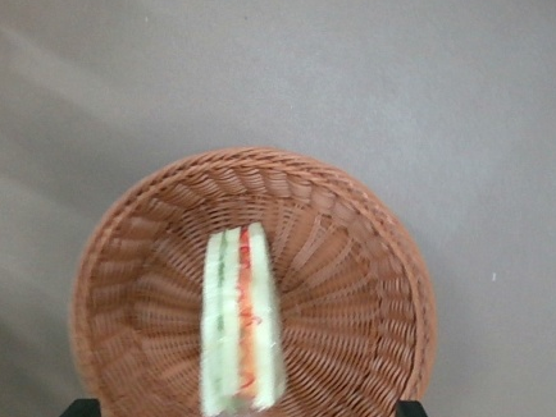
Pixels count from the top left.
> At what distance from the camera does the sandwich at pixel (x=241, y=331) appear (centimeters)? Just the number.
34.4
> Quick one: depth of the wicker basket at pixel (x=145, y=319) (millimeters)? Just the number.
439
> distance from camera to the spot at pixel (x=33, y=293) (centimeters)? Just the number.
45.8
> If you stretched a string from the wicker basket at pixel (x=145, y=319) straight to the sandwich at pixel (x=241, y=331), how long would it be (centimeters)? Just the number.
13.3
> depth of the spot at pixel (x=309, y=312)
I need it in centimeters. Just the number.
42.0
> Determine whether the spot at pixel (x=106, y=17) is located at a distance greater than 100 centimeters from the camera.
no
